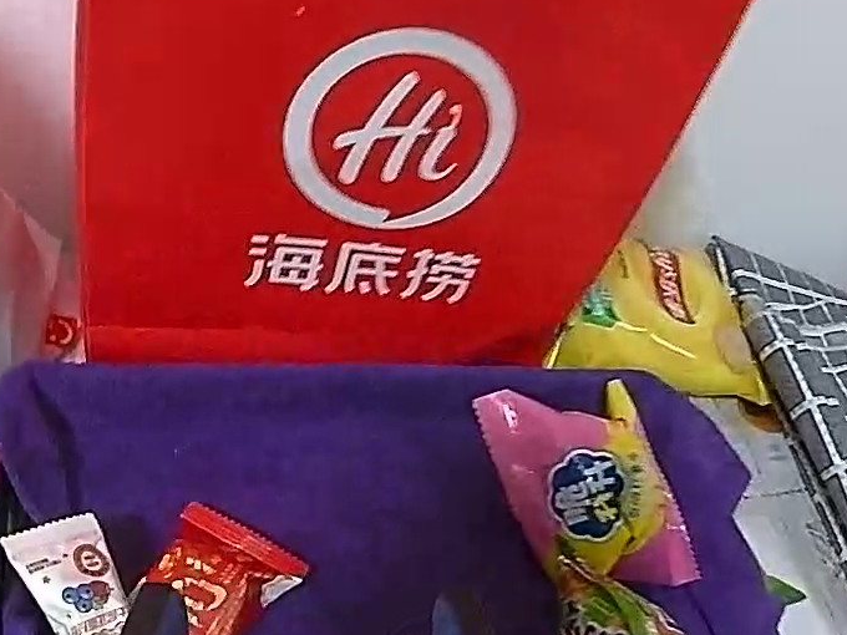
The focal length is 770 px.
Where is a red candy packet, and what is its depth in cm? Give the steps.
Location: (229, 570)
Endpoints: (154, 565), (250, 625)
Size in the image = sqrt((250 - 154)^2 + (625 - 565)^2) = 113 px
Real size: about 4.3 cm
Depth = focal length * real size / size in the image = 770 * 4.3 / 113 = 29.3 cm
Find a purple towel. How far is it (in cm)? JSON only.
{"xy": [368, 470], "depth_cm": 35.0}
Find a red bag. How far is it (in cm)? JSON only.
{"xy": [395, 54], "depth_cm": 23.1}
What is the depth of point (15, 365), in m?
0.32
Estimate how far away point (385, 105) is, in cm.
24.8
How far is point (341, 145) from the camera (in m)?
0.26
